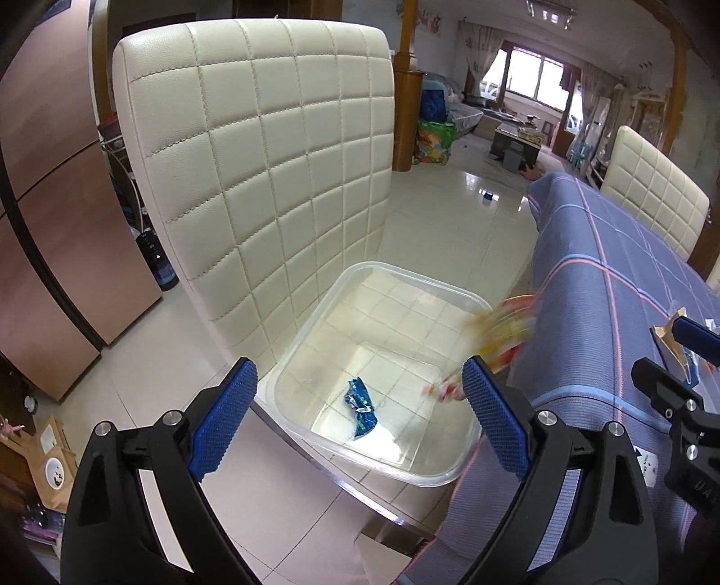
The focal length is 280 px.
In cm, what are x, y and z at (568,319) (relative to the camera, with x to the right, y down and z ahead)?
(17.3, 2.5, 18.1)

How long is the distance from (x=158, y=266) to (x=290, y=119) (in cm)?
125.8

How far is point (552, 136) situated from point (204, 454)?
248.87 inches

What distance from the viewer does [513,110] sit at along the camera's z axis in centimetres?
410.8

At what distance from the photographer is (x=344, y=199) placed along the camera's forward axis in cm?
40.3

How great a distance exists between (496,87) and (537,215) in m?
5.711

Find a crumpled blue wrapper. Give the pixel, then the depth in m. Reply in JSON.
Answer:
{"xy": [360, 405], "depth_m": 0.382}

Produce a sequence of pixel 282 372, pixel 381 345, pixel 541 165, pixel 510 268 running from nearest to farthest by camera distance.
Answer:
1. pixel 282 372
2. pixel 381 345
3. pixel 510 268
4. pixel 541 165

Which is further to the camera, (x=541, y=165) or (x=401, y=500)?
(x=541, y=165)

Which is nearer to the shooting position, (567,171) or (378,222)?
(378,222)

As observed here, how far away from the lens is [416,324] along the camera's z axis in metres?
0.482

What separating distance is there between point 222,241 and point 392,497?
40.4 cm

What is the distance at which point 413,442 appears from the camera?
0.343m

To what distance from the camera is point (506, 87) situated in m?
3.870

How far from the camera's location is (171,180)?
0.175 meters

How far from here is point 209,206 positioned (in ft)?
0.717

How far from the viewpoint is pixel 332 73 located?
26.8 centimetres

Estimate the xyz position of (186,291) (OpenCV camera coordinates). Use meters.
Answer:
(-0.179, 0.002, 0.249)

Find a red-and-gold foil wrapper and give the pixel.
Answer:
(499, 333)

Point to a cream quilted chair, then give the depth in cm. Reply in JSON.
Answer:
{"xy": [270, 171], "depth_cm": 26.9}

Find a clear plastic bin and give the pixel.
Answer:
[451, 473]
